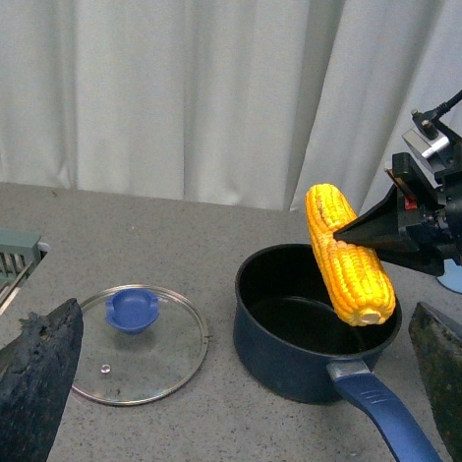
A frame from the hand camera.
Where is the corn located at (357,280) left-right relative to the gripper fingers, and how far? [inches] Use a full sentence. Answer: The side-to-side move that centers the gripper on the corn located at (357,280) is 4.3 inches to the right.
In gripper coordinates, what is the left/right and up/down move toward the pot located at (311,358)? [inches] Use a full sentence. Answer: The gripper should go 3.2 inches to the right and 7.7 inches down.
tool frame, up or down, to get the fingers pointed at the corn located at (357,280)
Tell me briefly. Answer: Go down.
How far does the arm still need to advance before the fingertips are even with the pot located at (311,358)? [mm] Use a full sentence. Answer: Depth-wise, along the approach, the pot located at (311,358) lies in front of the fingers by 169 millimetres.
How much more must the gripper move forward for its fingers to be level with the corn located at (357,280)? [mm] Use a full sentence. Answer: For the fingertips to be even with the corn located at (357,280), the arm must advance 173 millimetres.
